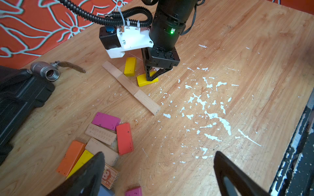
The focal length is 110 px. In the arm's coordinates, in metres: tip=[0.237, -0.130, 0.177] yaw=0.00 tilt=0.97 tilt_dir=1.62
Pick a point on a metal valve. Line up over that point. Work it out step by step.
Metal valve: pixel (45, 71)
Going straight down, the gripper lands at: (164, 157)
Offset right in the picture ≈ -0.332 m
Offset up in the picture ≈ 0.205 m
Picture right, in the arm's axes = (cos(yaw), sin(yaw)) = (cos(0.00), sin(0.00)) = (1.000, 0.000)
Picture up, in the arm's axes = (-sin(yaw), cos(yaw)) = (0.000, 1.000)
Move = offset right × picture right + offset up × picture up = -0.332 × (1.000, 0.000) + 0.205 × (0.000, 1.000) = (-0.332, 0.205) m
Target = tip + move = (0.237, -0.130) + (-0.332, 0.205) = (-0.095, 0.075) m
Length of the move = √((-0.332)² + 0.205²) = 0.390 m
Already lined up (within 0.02 m)? 0.390 ≥ 0.02, so no
